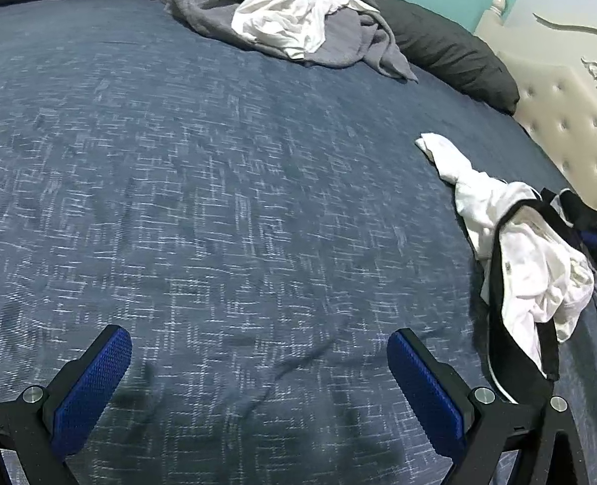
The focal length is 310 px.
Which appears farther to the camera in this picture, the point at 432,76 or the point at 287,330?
the point at 432,76

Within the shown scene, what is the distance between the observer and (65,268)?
0.449ft

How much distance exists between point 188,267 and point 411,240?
0.19m

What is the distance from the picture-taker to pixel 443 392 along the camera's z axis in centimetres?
7.3

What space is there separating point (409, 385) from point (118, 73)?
36.4 cm

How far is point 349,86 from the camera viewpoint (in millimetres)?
459

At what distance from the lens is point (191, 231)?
0.18 meters

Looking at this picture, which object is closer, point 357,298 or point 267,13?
point 357,298

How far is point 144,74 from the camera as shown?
27.0 cm

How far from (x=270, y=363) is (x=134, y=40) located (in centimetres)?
44.2

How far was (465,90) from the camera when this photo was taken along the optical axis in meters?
0.82

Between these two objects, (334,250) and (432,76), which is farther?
(432,76)

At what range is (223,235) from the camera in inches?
7.56

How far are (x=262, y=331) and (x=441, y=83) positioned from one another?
0.92 meters

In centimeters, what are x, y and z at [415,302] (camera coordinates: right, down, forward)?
(9.1, 4.7, 22.7)

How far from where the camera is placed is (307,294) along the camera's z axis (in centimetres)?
19.4

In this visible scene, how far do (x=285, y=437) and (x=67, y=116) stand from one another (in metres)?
0.29

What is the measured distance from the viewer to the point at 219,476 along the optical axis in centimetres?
11.1

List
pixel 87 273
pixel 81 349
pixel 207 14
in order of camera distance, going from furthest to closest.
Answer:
pixel 207 14 > pixel 87 273 > pixel 81 349

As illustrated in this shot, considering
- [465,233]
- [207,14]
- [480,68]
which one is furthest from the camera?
[480,68]

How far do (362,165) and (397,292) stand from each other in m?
0.14

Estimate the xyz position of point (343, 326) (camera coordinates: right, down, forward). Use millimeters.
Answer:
(29, 53, 191)

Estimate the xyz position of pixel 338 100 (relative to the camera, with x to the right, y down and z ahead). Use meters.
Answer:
(0.060, -0.194, 0.396)
